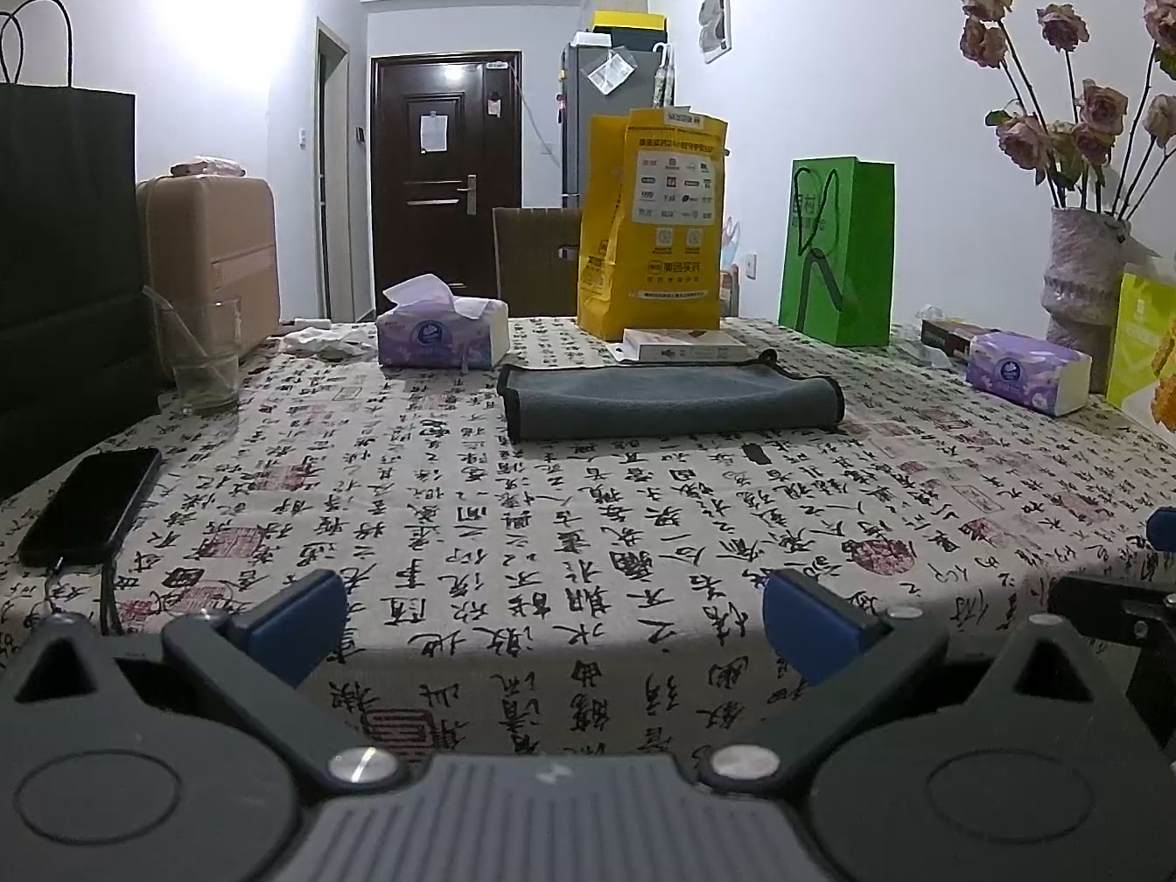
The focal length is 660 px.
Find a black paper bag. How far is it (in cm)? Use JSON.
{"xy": [52, 196], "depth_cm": 39.0}
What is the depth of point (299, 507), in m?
0.390
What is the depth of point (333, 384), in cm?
65.9
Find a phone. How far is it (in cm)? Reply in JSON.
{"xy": [80, 528], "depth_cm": 32.3}
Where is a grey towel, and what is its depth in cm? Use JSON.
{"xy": [620, 402], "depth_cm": 51.0}
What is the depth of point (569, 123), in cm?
321.2
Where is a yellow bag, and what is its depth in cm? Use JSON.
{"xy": [654, 192], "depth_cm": 77.7}
